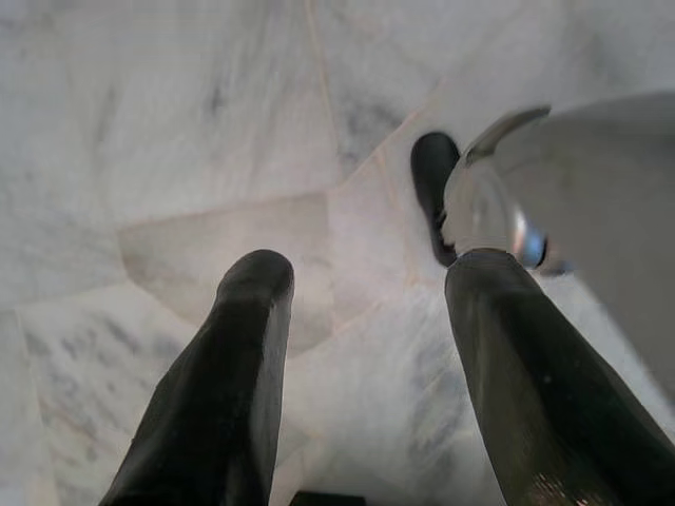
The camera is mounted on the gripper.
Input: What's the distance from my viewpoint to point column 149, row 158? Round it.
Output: From where the picture was taken, point column 149, row 158 is about 0.61 m away.
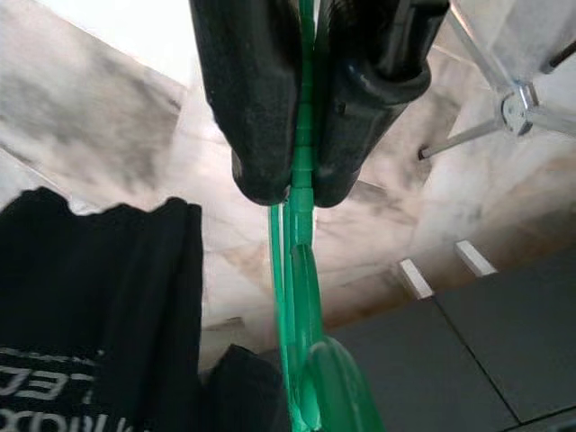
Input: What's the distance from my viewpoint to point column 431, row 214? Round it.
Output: From where the picture was taken, point column 431, row 214 is about 1.04 m away.
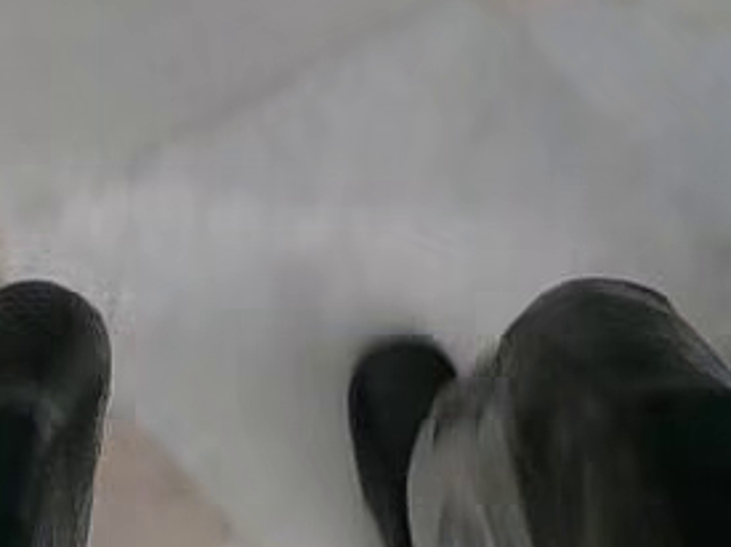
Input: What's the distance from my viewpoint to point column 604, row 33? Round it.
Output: From where the picture was taken, point column 604, row 33 is about 0.62 m away.
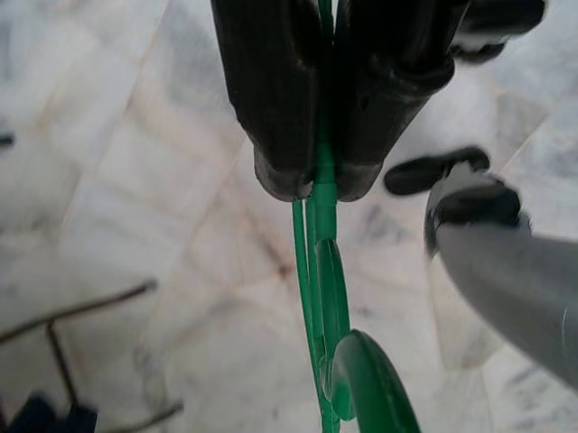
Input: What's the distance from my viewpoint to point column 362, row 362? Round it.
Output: From where the picture was taken, point column 362, row 362 is about 0.06 m away.
